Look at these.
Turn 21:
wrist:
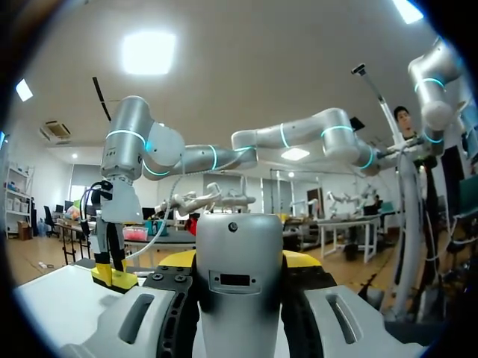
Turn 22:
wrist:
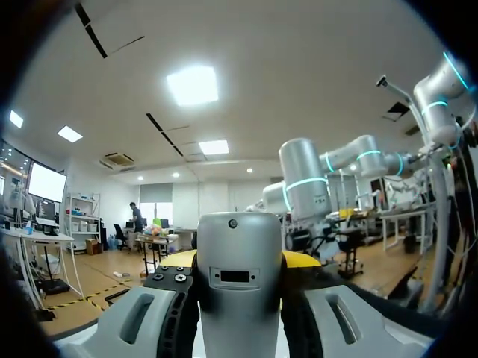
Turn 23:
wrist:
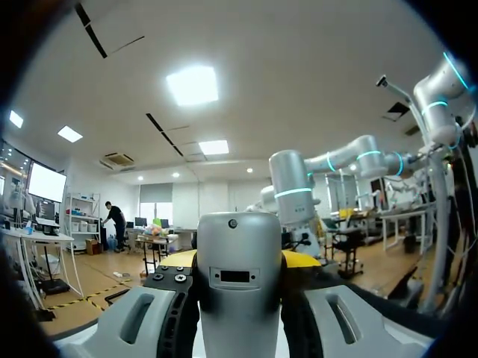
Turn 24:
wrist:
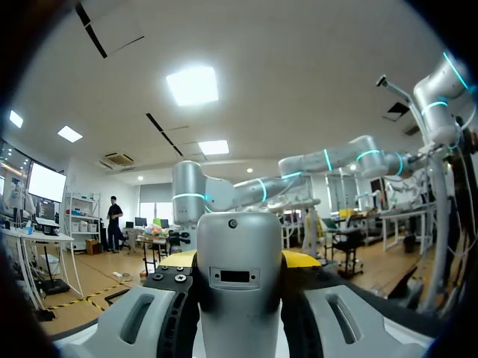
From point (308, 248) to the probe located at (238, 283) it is 7.9 ft.
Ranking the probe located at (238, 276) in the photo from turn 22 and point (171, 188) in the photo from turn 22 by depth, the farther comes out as point (171, 188) in the photo from turn 22.
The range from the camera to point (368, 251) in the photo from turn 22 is 7.8 ft.
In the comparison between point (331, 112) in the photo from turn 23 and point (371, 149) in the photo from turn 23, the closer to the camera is point (371, 149) in the photo from turn 23.
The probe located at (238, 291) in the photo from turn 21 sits 0.2 ft from the camera.
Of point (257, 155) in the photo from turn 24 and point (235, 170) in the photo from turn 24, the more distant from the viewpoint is point (235, 170) in the photo from turn 24.
